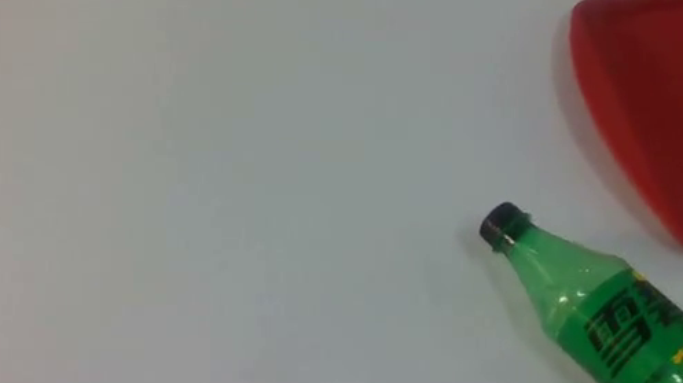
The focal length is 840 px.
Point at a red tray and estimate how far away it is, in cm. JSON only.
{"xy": [653, 51], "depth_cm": 65.9}
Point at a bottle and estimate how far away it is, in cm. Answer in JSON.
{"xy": [635, 342], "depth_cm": 45.2}
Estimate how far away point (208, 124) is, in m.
0.65
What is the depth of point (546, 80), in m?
0.65
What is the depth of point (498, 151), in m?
0.61
